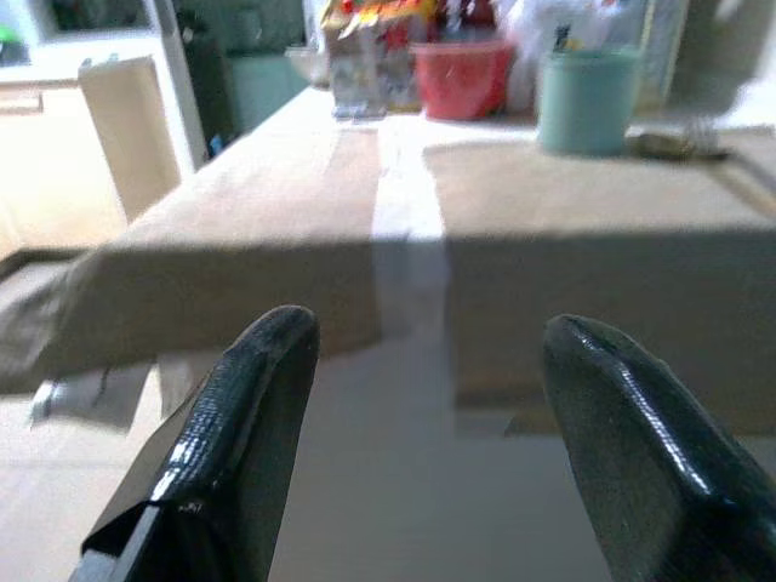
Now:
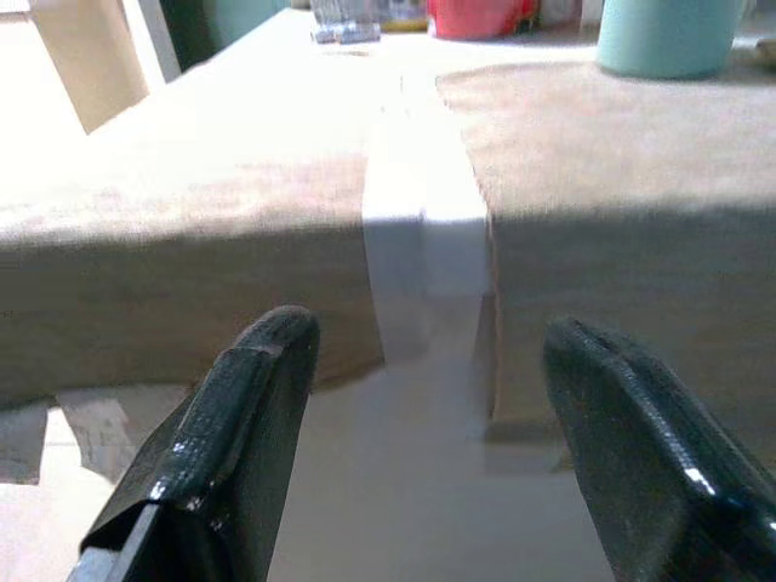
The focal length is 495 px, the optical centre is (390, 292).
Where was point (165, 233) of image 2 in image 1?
[251, 244]
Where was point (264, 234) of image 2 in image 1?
[312, 245]
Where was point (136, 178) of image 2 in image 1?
[223, 213]
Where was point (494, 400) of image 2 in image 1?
[457, 368]
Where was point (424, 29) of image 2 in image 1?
[418, 112]
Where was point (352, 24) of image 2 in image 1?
[363, 106]
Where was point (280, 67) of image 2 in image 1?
[308, 138]
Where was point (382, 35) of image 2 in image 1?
[386, 116]
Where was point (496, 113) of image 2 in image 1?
[461, 176]
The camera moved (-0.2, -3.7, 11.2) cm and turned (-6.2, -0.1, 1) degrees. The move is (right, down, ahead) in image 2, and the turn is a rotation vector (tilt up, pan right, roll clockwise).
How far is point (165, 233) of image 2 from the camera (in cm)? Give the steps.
Match in image 1: (251, 244)
Lens distortion: small
With the camera's turn undone = (251, 244) rotated by (6.2, 0.1, -1) degrees = (248, 192)
Shift in x = 248 − 165 = 83 px
Pixels from centre = 248 − 390 = -142 px
Depth = (focal length × move right − pixels from centre × move ahead) / shift = (495 × (-0.2) − (-142) × 11.2) / 83 = (-99 − (-1590.4)) / 83 = 1491.4 / 83 = 18.0 cm
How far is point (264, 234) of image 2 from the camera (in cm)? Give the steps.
Match in image 1: (312, 245)
Lens distortion: small
With the camera's turn undone = (312, 245) rotated by (6.2, 0.1, -1) degrees = (310, 192)
Shift in x = 310 − 264 = 46 px
Pixels from centre = 310 − 390 = -80 px
Depth = (focal length × move right − pixels from centre × move ahead) / shift = (495 × (-0.2) − (-80) × 11.2) / 46 = (-99 − (-896)) / 46 = 797 / 46 = 17.3 cm
